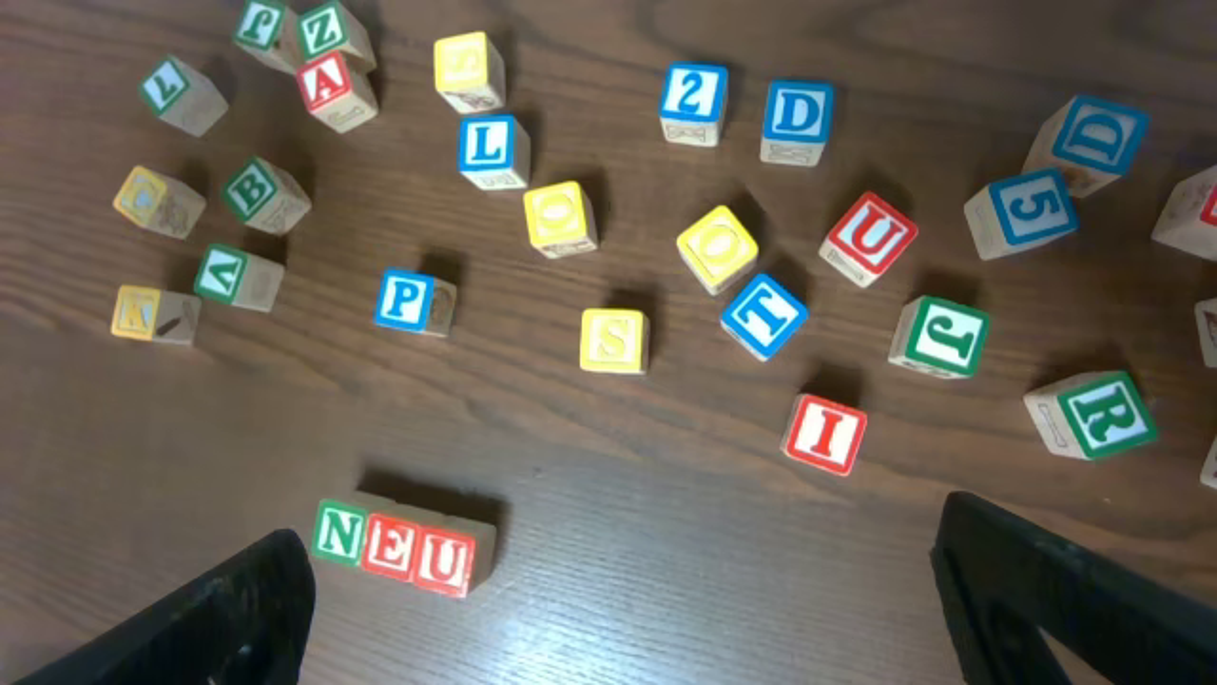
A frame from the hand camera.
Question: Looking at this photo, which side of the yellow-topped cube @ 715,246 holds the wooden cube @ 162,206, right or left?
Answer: left

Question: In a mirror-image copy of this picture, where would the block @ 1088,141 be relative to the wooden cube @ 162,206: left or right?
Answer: left

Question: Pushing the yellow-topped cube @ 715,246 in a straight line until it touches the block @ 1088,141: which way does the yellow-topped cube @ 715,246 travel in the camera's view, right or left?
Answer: right

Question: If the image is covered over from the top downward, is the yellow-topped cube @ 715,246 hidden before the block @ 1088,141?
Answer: no

